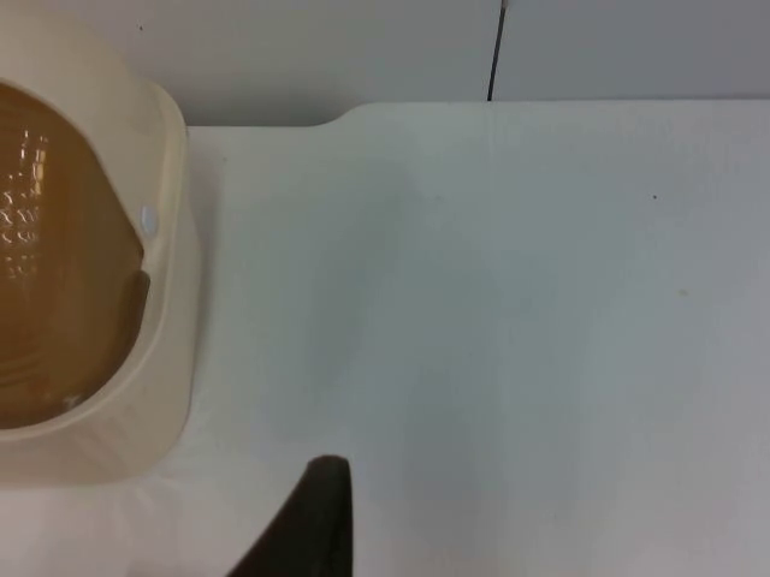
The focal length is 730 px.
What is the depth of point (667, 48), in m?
0.626
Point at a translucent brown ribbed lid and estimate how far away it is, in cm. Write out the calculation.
Pixel: (73, 281)
Endpoints: (73, 128), (73, 405)
Size in pixels = 405 - 128 = 277 px
Real size ≈ 13.9 cm
Depth = focal length * real size / size in pixels = 730 * 13.9 / 277 = 36.6 cm
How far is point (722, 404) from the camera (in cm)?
51.8
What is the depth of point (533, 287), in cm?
57.0
